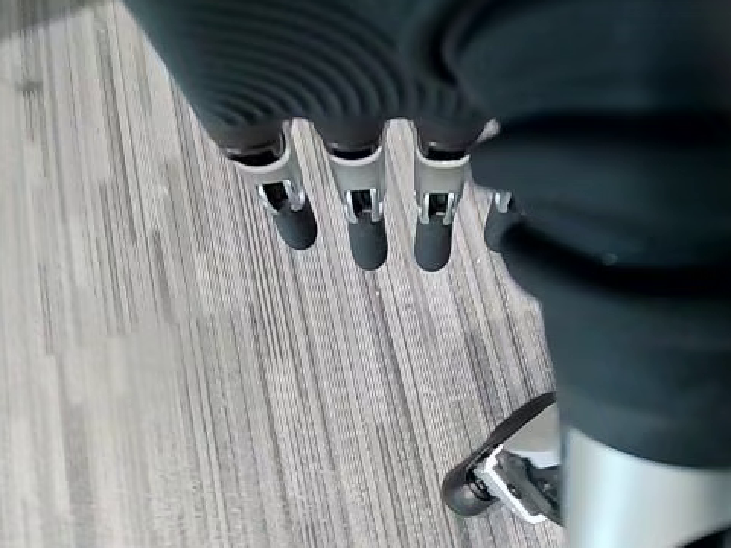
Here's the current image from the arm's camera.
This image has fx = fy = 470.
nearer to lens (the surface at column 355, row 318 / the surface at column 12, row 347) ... the surface at column 355, row 318
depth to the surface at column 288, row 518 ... 19.9 inches
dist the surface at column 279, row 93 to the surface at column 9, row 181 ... 30.9 inches
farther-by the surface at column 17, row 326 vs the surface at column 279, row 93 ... 22.3 inches
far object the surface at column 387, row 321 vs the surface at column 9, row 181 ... the surface at column 9, row 181
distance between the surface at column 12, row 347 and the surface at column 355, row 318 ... 17.6 inches
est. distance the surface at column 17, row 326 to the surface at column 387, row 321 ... 18.9 inches
